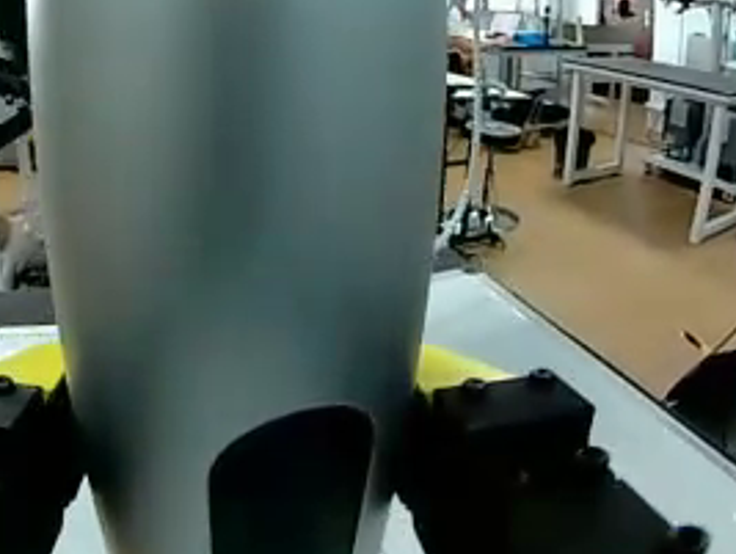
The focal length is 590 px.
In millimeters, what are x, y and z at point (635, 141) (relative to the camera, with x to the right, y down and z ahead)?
(2281, -975, 4449)

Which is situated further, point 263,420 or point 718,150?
point 718,150

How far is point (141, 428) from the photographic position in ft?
0.245

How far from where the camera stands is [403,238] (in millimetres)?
76

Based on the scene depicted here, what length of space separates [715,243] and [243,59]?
3173 millimetres

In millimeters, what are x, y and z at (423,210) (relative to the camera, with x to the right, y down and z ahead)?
(7, -9, 78)

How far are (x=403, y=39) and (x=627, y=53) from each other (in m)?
6.334

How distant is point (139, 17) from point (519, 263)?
256.4cm

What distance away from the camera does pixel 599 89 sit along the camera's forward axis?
5.833 m

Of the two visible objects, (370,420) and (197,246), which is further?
(370,420)

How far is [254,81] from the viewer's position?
0.057 m

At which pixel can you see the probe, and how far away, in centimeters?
(241, 177), 6.1 centimeters

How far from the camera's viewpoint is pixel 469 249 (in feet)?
8.664

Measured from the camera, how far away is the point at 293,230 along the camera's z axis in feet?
0.214

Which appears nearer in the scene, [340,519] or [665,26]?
[340,519]

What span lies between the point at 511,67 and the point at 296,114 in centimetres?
476.7

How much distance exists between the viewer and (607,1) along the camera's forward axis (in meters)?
3.011

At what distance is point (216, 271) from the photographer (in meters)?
0.065
